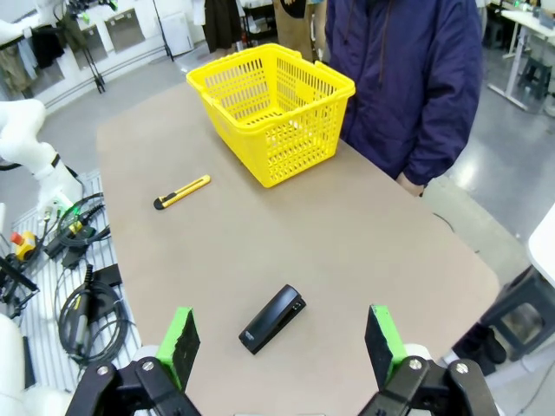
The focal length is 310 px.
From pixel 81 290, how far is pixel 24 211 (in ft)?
7.368

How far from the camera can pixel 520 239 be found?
4.840ft

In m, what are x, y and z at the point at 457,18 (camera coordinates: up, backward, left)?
(0.402, -0.477, -0.367)

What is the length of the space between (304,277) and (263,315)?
0.113 meters

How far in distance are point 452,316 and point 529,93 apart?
11.419 ft

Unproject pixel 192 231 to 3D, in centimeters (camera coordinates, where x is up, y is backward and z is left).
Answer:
(-3.4, -62.9, 17.5)

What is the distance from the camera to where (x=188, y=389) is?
16.84 inches

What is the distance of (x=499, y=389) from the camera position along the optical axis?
97.1cm

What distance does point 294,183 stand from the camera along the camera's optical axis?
0.680 metres

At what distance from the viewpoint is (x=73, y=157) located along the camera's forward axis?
8.138 feet

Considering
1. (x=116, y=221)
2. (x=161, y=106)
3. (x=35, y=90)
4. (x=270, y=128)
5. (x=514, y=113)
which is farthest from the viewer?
(x=35, y=90)

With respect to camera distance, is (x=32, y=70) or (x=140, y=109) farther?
(x=32, y=70)

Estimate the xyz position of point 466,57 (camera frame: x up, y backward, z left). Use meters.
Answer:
(0.332, -0.519, -0.396)

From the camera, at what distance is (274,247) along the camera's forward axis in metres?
0.581

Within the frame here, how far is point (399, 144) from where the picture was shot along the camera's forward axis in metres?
0.754

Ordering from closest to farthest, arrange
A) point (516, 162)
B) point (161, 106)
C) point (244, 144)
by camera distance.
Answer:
point (244, 144) < point (161, 106) < point (516, 162)

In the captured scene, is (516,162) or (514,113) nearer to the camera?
(516,162)

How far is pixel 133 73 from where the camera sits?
3.533 m

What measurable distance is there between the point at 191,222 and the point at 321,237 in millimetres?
272

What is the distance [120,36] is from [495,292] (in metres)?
4.421

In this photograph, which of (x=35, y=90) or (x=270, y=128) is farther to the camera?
(x=35, y=90)

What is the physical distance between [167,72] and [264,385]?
3722 mm

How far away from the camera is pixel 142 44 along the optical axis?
3.487m
